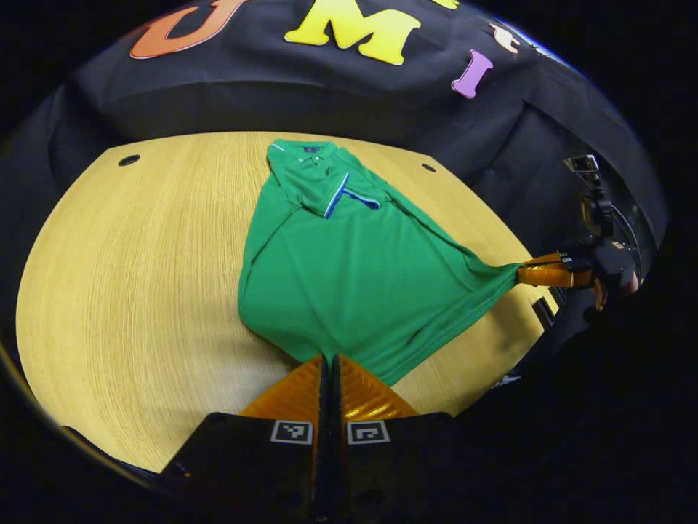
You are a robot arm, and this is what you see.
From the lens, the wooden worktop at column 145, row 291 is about 0.160 m away.
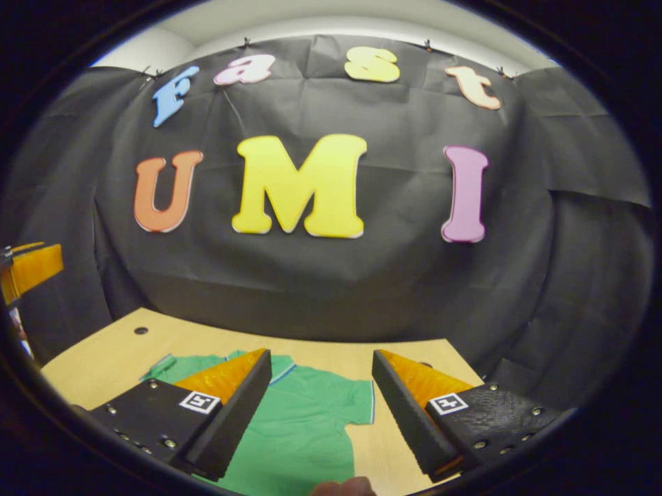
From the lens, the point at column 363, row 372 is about 0.449 m away.
